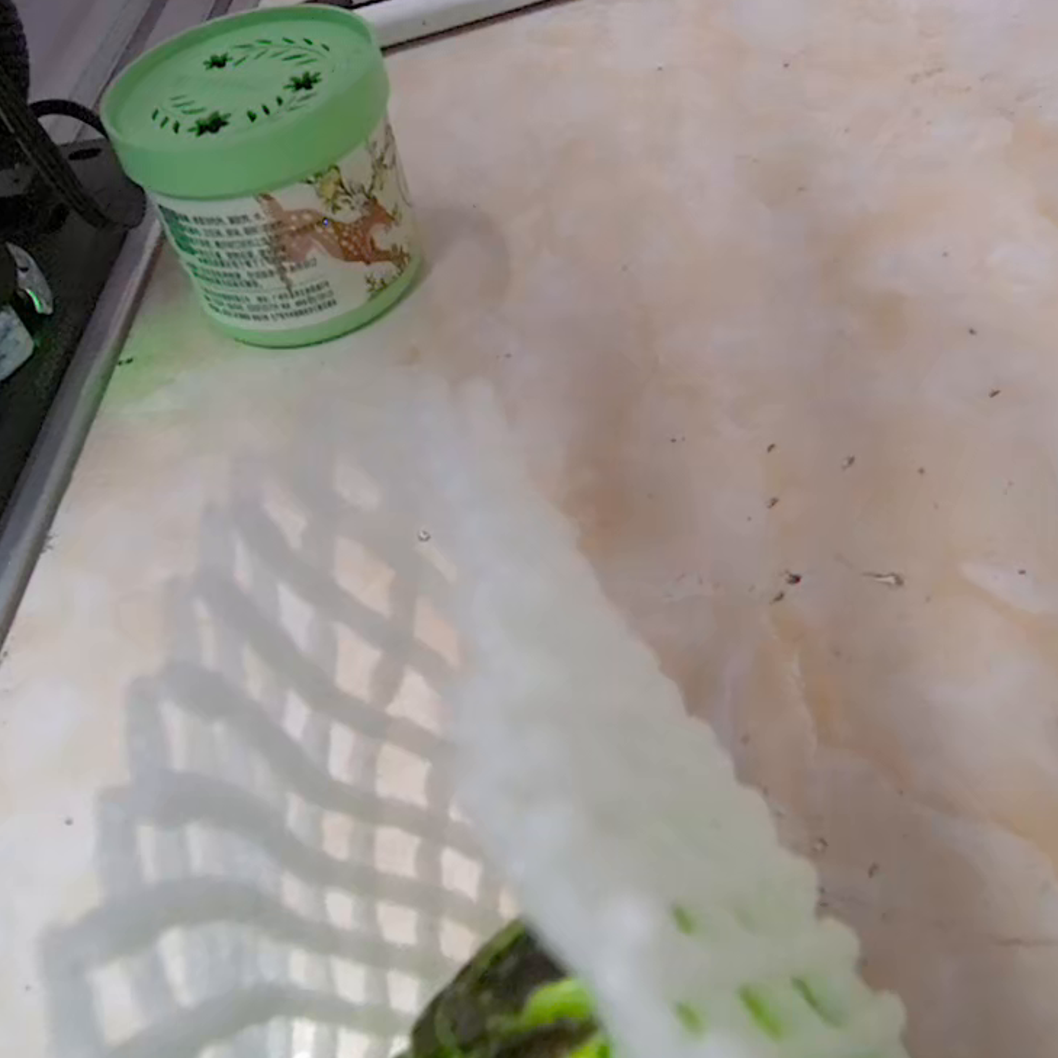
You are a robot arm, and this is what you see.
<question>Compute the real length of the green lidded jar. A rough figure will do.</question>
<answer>8 cm.</answer>
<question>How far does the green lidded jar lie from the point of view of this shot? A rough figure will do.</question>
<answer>23 cm.</answer>
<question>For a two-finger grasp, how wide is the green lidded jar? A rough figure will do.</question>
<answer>6 cm.</answer>
